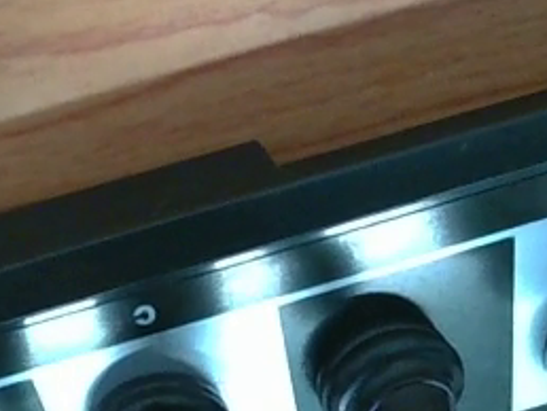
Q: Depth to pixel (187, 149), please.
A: Roughly 4.3 inches from the viewpoint.
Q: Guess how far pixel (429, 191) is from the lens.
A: Roughly 4.0 inches.
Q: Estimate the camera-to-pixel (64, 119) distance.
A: Pixel (64, 119) sits about 4.0 inches away.
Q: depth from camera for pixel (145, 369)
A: It's roughly 4.0 inches from the lens.
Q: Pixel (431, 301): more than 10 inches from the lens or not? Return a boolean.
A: false
